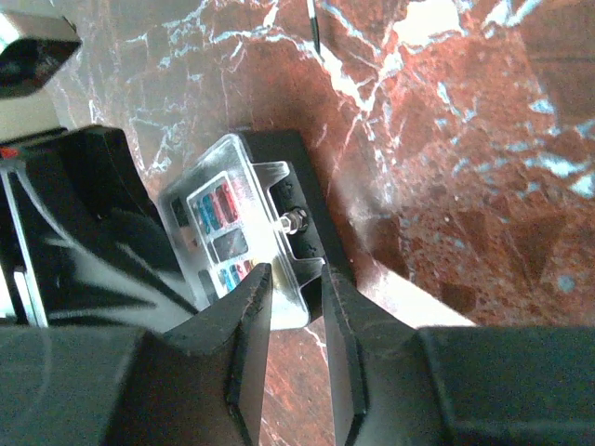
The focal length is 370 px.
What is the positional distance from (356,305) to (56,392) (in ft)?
0.24

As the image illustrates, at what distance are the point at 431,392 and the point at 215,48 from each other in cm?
20.4

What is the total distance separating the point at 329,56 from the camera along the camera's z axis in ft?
0.48

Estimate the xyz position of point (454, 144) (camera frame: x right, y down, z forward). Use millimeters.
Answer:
(52, -27, 122)

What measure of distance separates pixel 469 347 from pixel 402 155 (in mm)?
113

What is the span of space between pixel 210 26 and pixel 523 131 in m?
0.16

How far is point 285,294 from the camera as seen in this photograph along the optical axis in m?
0.15

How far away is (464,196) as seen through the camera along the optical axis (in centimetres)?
12.4

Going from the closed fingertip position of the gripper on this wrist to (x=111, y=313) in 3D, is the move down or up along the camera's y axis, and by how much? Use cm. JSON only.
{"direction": "down", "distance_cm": 2.6}

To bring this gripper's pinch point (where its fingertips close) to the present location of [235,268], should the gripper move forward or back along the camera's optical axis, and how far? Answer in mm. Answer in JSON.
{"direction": "forward", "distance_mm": 19}

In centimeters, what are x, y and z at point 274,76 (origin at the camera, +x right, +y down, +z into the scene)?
(-1.2, -7.0, 17.0)

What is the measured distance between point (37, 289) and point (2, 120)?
7.7 centimetres

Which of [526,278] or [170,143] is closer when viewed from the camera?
[526,278]

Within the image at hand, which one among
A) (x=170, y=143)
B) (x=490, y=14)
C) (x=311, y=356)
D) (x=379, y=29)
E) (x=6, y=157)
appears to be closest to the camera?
(x=490, y=14)

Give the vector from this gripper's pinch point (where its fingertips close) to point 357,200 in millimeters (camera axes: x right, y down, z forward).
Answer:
(30, -29, 6)

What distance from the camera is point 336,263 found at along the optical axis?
15.8 centimetres

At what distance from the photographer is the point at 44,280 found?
16.4cm

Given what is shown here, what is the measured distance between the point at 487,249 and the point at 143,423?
4.67 inches

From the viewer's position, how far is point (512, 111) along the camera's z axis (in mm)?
108

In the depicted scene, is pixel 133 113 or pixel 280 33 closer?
pixel 280 33

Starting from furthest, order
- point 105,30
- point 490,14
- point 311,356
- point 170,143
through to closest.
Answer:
point 105,30
point 170,143
point 311,356
point 490,14

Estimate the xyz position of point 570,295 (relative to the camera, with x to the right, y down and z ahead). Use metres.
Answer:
(0.082, 0.021, 0.109)

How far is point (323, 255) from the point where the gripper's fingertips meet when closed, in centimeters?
1.8

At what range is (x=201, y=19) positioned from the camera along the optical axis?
197 millimetres

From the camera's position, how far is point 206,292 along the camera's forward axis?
19.0 cm

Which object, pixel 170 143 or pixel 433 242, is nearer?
pixel 433 242

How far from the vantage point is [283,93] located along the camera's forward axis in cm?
16.9
